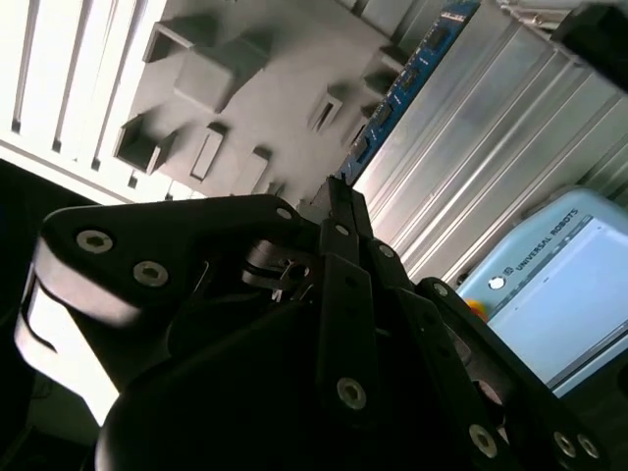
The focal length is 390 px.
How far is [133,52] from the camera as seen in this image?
34.0 cm

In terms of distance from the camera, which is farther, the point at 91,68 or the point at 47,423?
the point at 47,423

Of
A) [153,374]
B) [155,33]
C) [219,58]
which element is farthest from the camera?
[155,33]

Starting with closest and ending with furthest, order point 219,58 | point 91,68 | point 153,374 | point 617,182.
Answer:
point 153,374 → point 219,58 → point 91,68 → point 617,182

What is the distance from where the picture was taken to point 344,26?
0.32m

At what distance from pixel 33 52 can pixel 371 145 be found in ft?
1.13

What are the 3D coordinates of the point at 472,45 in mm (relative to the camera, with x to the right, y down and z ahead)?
(135, -158, 326)

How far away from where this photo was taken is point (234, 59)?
0.24m

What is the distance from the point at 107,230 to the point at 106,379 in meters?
0.03

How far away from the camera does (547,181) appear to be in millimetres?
385

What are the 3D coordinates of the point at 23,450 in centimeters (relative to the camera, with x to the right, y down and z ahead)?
(-146.6, 110.6, 194.8)

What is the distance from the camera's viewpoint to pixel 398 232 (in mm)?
424

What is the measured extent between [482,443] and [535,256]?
0.38 meters

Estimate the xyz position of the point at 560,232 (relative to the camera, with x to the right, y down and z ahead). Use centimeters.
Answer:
(24.2, 0.0, 37.5)

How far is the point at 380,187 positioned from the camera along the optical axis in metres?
0.40

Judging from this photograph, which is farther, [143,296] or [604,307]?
[604,307]

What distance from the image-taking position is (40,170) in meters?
0.40

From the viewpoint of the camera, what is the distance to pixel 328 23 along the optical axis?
317 mm

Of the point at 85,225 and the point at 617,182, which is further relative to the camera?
the point at 617,182

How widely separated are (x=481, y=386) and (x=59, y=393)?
2132mm

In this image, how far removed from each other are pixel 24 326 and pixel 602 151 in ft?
1.49

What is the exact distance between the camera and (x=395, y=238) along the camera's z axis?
1.405 feet
